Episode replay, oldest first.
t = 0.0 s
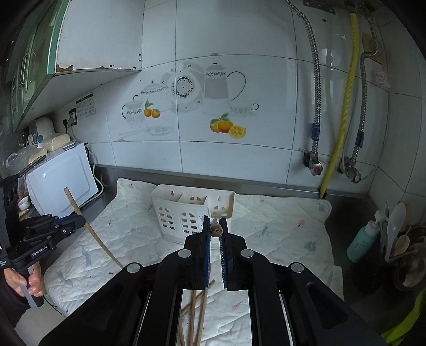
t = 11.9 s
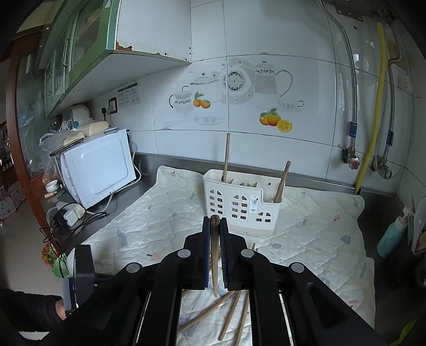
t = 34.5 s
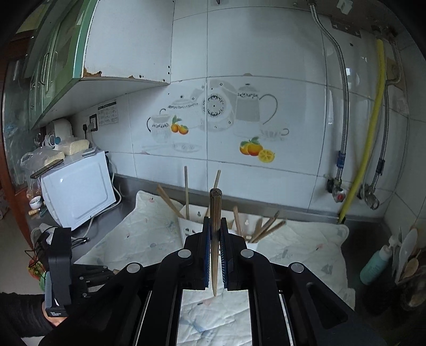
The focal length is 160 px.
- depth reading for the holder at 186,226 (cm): 37
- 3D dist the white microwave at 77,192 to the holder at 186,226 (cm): 46
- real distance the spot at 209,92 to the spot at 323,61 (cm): 33
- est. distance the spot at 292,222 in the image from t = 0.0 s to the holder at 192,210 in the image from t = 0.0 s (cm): 32
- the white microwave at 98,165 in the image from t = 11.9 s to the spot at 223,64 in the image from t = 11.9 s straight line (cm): 57
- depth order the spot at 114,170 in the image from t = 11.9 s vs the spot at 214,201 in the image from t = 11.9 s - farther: spot at 114,170 in the image from t = 11.9 s
